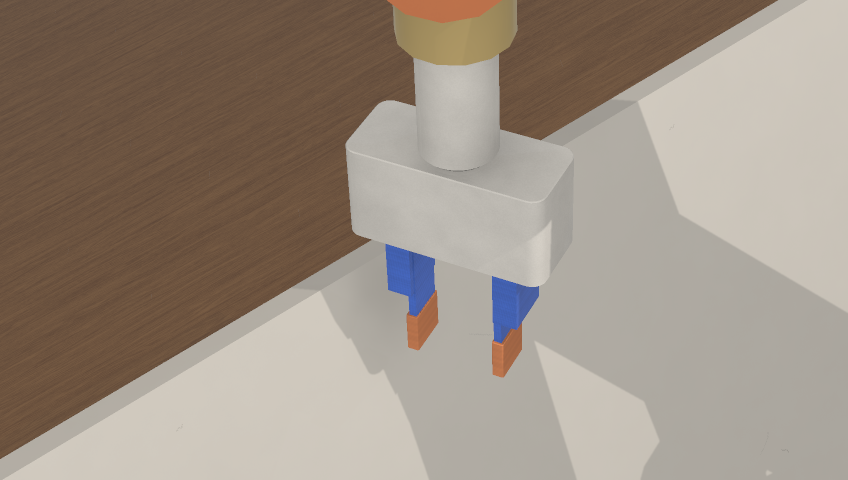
- Looking at this photo, what's the depth of pixel (795, 371)?
[A] 1 ft [B] 5 ft [C] 8 ft [D] 3 ft
- B
- Does the camera see pixel (209, 115) at a greater distance than pixel (429, 132)?
[A] Yes [B] No
- A
- camera to pixel (424, 226) distance pls
[A] 3 ft [B] 16 ft [C] 2 ft [D] 7 ft
- A
- what is distance of pixel (407, 154) to the camera
- 3 ft.
- I want to know how far pixel (508, 68) is from the camera.
[A] 18 ft [B] 11 ft
- B
- Find the depth of pixel (532, 61).
[A] 11 ft [B] 6 ft
- A
